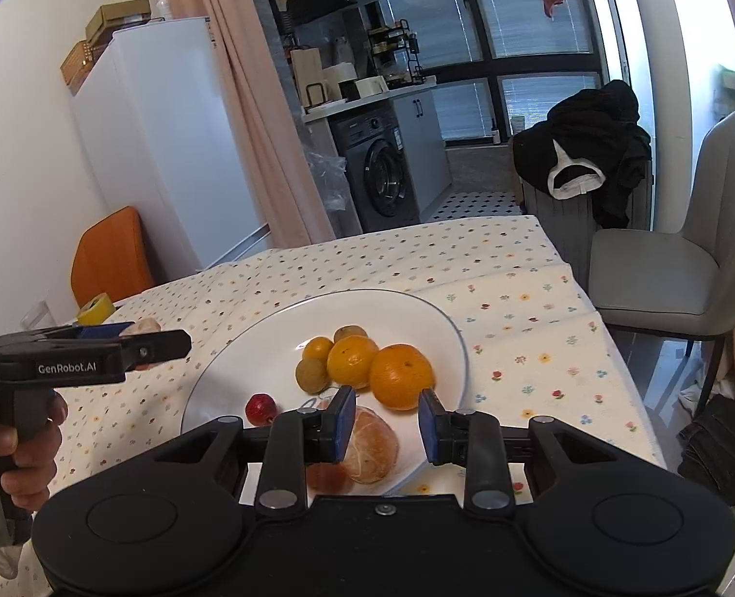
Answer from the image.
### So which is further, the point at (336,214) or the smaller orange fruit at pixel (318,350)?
The point at (336,214)

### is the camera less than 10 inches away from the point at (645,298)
No

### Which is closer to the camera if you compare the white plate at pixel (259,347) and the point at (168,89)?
The white plate at pixel (259,347)

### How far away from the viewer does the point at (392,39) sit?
85.0 inches

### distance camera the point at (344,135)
61.0 inches

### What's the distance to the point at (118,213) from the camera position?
40.4 inches

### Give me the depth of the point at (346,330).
10.9 inches

